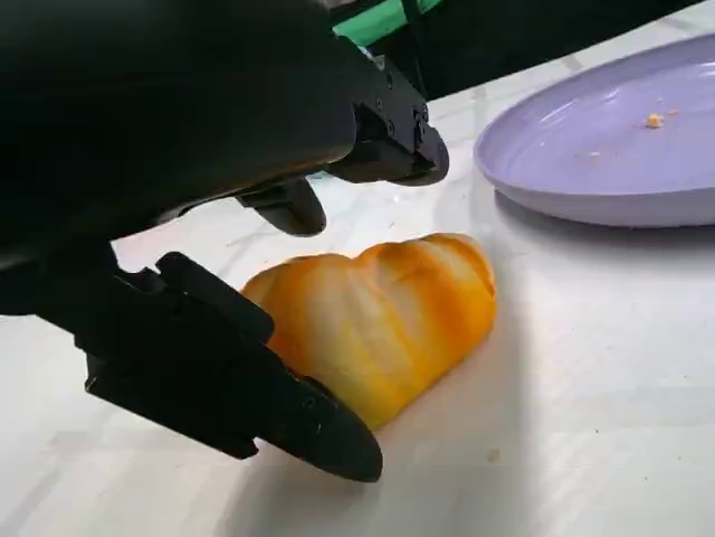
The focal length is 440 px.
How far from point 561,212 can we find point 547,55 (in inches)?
26.45

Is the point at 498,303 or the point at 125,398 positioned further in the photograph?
the point at 498,303

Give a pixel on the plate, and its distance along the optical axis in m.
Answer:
(603, 157), 0.234 m

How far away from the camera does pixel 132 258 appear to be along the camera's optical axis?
0.430 metres

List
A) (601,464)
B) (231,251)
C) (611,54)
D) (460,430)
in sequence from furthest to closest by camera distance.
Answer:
1. (611,54)
2. (231,251)
3. (460,430)
4. (601,464)

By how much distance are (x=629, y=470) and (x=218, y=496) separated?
121 millimetres

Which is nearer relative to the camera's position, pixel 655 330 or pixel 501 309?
pixel 655 330

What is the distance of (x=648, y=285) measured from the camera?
0.149 meters

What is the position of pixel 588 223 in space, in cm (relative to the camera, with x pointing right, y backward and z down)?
(9.1, -17.8, -1.9)

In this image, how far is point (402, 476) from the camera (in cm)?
12.5

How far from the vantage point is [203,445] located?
167mm

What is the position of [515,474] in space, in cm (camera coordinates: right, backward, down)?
(3.9, -11.3, 5.3)

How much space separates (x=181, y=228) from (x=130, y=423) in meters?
0.292

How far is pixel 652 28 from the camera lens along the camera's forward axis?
423mm

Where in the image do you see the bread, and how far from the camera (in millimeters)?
(380, 319), 132 millimeters

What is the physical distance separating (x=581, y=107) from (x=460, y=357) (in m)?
0.212

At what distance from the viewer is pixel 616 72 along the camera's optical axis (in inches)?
10.86

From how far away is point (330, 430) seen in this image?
0.104 metres

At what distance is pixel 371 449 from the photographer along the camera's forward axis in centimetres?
11.3
